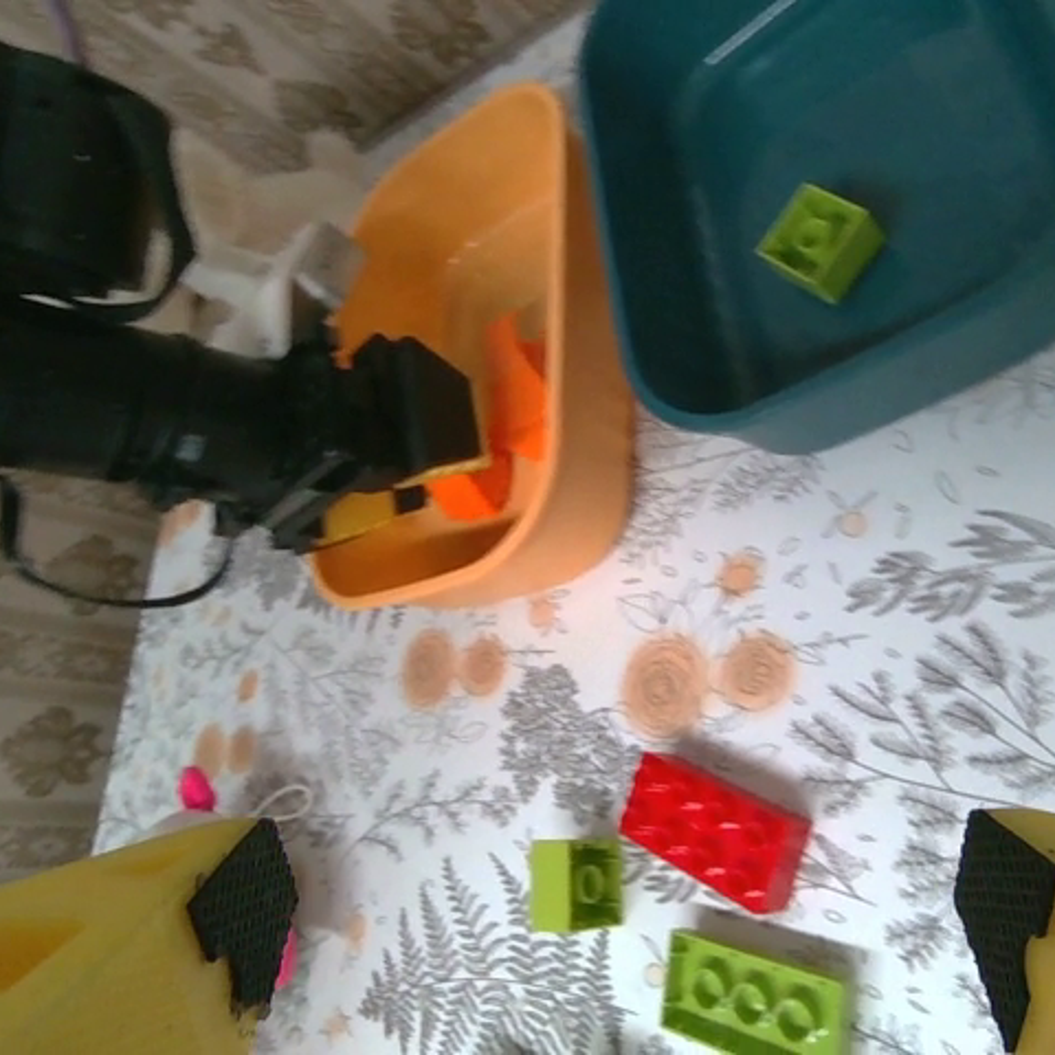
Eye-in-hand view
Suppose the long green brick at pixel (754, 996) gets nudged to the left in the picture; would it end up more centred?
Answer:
Yes.
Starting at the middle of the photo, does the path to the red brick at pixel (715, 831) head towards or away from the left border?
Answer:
Away from.
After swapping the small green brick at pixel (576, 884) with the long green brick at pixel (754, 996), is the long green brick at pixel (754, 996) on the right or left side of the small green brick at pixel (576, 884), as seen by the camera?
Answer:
Left.
